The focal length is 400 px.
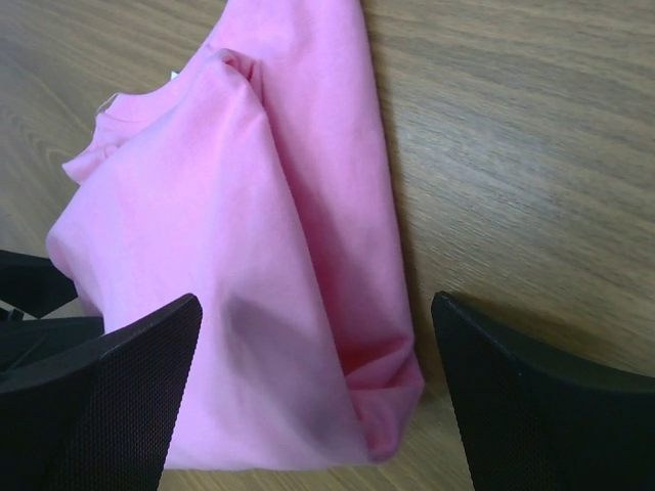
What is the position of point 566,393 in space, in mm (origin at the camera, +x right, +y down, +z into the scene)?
(38, 23, 64)

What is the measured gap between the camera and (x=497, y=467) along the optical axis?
9.1cm

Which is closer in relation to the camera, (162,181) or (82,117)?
(162,181)

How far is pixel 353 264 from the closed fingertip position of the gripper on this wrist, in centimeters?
2.3

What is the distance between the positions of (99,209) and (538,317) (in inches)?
9.18

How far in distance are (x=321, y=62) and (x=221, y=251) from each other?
8.7 centimetres

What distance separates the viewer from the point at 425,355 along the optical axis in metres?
0.158

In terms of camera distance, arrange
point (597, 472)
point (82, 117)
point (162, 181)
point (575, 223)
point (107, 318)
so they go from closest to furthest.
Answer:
point (597, 472)
point (575, 223)
point (162, 181)
point (107, 318)
point (82, 117)

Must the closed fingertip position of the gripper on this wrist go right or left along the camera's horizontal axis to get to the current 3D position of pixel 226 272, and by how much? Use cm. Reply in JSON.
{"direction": "left", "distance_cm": 3.4}

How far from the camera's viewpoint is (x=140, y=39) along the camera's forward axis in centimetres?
26.4

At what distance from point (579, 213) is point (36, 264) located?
0.329 m

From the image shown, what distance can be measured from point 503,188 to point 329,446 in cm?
10.6

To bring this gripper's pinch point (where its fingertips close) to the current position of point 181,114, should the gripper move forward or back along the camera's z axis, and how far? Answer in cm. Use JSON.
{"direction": "forward", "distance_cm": 3.6}

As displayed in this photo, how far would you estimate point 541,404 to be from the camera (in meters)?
0.072

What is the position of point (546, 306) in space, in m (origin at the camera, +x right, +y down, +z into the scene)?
(0.071, 0.019, 0.131)

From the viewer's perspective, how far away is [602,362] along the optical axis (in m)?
0.122

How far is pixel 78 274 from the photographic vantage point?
268mm

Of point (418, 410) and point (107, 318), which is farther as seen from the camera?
point (107, 318)

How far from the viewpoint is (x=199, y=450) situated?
0.565 ft

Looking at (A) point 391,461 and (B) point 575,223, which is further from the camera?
(A) point 391,461

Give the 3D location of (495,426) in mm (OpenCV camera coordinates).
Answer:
(38, 41, 92)

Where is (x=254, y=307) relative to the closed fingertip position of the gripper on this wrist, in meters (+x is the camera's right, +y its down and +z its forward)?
(-0.022, 0.003, 0.002)

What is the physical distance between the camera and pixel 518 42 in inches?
5.10

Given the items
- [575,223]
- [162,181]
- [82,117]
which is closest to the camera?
[575,223]

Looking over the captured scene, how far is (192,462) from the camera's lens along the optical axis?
0.182 meters

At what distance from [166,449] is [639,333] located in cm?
14.4

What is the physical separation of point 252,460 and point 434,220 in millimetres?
116
